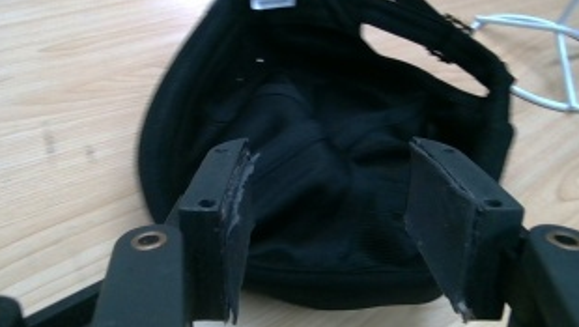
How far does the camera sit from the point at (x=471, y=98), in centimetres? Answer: 23.8 cm or so.
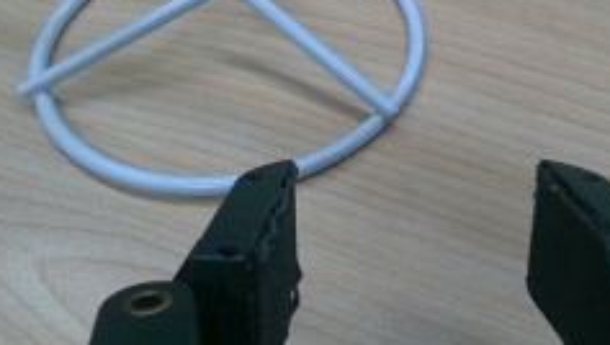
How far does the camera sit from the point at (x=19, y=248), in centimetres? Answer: 16.0 cm or so.
